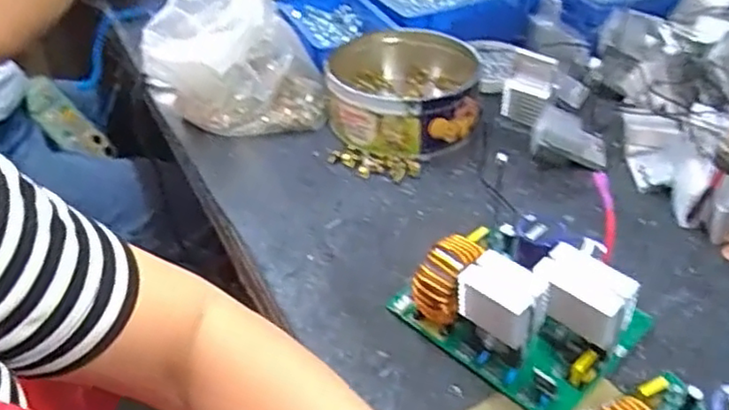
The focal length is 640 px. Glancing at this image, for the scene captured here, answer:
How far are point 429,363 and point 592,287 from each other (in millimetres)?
122

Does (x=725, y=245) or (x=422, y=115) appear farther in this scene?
(x=422, y=115)

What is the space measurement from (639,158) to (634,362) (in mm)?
237

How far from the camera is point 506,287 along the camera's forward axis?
374 mm

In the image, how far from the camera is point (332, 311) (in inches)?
18.45

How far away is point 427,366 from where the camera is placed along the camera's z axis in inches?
16.52

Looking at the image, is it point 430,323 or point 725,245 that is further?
point 725,245

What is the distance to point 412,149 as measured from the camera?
0.606 meters

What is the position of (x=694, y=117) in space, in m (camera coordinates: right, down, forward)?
(0.296, -0.078, 0.550)

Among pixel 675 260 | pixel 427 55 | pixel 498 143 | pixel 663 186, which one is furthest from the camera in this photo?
pixel 427 55

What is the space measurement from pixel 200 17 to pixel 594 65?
0.417 meters

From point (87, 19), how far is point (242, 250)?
2.969 ft

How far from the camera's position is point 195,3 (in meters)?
0.722

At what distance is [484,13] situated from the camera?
2.569 feet

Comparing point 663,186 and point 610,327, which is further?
point 663,186

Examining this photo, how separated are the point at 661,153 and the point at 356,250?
294 millimetres

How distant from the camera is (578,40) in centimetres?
69.2

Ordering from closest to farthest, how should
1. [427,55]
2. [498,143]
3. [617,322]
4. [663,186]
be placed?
[617,322] < [663,186] < [498,143] < [427,55]

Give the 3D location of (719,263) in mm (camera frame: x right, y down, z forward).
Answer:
(284, 46, 479)

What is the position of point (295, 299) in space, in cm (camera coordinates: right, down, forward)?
(-5.0, 7.2, 48.3)

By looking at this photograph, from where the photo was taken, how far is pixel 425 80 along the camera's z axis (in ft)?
2.405

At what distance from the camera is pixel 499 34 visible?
77.0 centimetres

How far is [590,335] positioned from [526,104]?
32.1 centimetres
